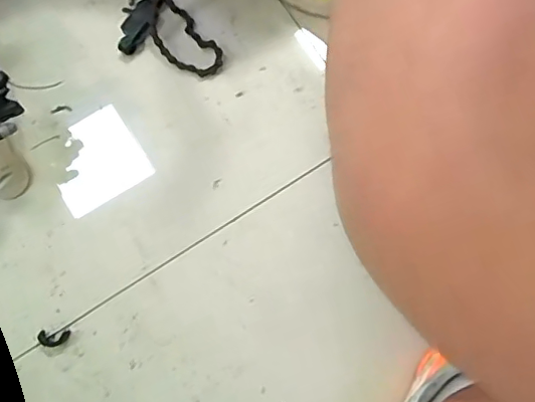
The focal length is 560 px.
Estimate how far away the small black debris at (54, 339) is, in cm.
60.3
